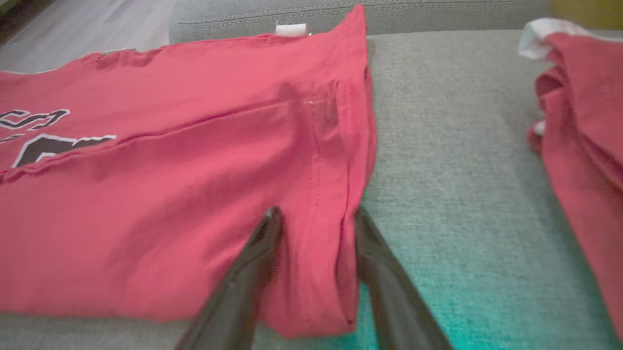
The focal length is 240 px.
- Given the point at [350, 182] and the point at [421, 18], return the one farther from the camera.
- the point at [421, 18]
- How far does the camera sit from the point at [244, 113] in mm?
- 112 mm
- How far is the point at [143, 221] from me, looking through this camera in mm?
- 100 mm
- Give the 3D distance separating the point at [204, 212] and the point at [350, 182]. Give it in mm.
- 64 mm
